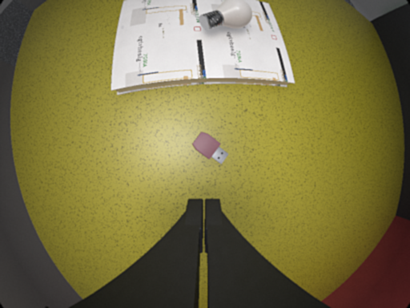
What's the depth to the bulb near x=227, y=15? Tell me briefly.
102 millimeters.
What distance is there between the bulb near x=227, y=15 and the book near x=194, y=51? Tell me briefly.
~47 millimeters
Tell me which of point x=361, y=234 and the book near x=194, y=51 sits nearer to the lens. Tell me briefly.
Should be the book near x=194, y=51.
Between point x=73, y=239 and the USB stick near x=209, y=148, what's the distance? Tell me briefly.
Looks like 211 millimeters.
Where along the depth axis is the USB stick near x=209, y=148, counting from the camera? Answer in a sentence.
That's 143 millimeters.
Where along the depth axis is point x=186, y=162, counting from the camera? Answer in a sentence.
I'd estimate 148 millimeters.
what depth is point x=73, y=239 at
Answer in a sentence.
That's 132 millimeters.
